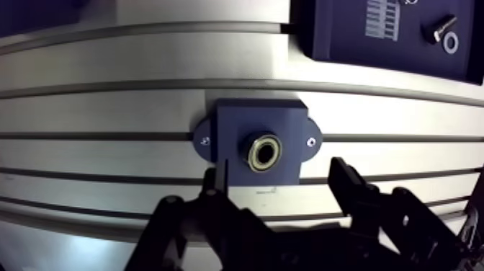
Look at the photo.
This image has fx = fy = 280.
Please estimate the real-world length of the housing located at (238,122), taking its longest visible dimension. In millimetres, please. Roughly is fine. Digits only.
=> 118
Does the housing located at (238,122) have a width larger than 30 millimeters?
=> yep
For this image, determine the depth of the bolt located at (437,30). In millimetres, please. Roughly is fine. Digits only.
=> 192
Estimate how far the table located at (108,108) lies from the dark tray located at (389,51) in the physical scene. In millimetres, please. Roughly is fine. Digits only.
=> 269
